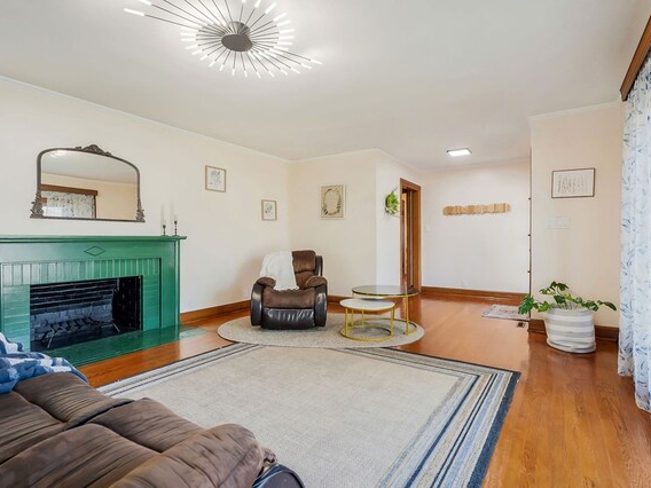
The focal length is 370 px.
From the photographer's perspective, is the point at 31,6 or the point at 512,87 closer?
the point at 31,6

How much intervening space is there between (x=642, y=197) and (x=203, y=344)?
3.65 meters

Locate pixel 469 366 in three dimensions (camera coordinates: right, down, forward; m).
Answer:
(1.14, 0.97, 2.89)

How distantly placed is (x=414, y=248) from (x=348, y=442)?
17.9ft

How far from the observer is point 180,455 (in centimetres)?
72

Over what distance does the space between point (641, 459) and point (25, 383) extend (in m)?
2.71

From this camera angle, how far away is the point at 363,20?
7.39 feet

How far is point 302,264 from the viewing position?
193 inches

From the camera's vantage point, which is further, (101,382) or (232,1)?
(101,382)

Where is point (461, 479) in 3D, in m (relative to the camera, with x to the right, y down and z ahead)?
(0.58, 1.00, 1.56)

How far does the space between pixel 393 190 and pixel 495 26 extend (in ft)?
11.8

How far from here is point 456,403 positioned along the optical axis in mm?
2248

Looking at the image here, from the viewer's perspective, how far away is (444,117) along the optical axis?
4.00 metres

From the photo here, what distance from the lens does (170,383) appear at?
8.46ft

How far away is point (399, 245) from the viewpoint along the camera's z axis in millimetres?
6214

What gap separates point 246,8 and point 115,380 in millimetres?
2626

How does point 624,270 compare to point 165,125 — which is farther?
point 165,125

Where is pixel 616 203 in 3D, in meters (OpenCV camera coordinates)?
(2.86, -0.40, 3.59)

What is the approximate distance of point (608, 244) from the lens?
362 cm

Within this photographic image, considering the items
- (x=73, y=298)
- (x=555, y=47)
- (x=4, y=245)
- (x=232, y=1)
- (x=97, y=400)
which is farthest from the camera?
(x=73, y=298)

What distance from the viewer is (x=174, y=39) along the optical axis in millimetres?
2473

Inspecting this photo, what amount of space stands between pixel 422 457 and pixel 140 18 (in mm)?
2919

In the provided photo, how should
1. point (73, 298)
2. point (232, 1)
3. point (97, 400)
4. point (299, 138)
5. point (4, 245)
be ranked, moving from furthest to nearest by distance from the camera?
point (299, 138) > point (73, 298) > point (4, 245) > point (232, 1) > point (97, 400)
